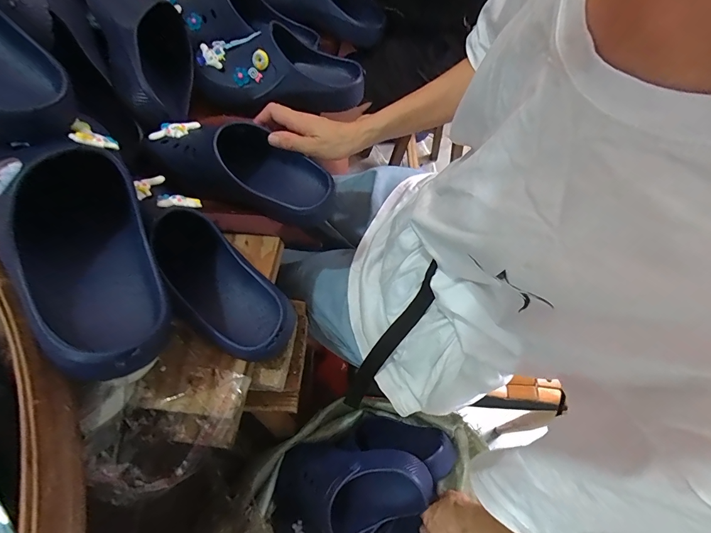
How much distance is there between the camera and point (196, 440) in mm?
341

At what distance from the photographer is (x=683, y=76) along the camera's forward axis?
132 mm

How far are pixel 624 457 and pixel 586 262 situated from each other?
0.106 m

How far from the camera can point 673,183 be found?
14.1cm

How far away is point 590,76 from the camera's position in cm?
16.3

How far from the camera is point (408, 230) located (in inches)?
18.17

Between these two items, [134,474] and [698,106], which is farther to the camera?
[134,474]

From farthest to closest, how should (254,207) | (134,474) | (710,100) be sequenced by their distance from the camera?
1. (254,207)
2. (134,474)
3. (710,100)

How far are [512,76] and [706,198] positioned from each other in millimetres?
149

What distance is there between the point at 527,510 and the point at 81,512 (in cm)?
33.0

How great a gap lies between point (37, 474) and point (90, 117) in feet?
1.158

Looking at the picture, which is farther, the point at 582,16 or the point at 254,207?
the point at 254,207

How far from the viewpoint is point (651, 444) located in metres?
0.176

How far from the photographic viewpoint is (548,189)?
0.197 m

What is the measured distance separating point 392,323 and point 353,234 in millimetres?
236

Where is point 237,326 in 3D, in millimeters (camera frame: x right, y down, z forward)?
(-126, 64, 379)

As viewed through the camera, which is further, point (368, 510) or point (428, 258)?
point (368, 510)

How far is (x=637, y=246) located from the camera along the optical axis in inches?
6.25

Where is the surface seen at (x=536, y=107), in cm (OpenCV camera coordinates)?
(10.0, -8.7, 19.4)

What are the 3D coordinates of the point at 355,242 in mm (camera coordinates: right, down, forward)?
(1, -46, 667)

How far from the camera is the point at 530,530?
0.292 meters

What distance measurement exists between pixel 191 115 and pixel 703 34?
57.8cm

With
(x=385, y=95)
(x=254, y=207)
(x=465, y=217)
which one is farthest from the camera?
(x=385, y=95)
